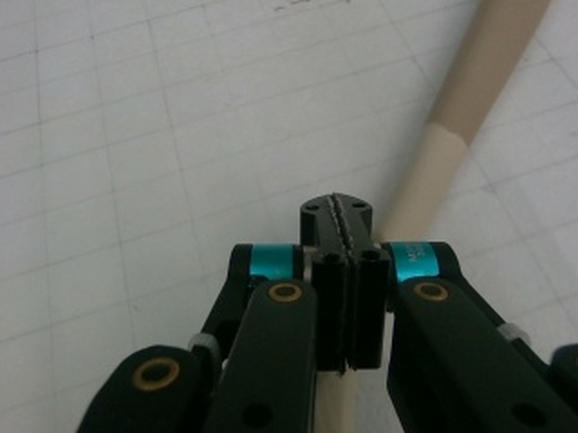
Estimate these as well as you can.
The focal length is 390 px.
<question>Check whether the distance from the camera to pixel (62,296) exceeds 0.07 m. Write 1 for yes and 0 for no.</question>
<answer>1</answer>
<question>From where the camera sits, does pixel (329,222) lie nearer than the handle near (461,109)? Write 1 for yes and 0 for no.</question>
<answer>1</answer>
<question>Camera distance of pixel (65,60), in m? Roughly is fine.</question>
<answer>about 0.16 m</answer>
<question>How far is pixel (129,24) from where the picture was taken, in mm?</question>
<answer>about 167 mm</answer>
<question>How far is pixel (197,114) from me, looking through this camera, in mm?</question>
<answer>about 145 mm</answer>
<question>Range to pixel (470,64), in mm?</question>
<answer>about 138 mm</answer>
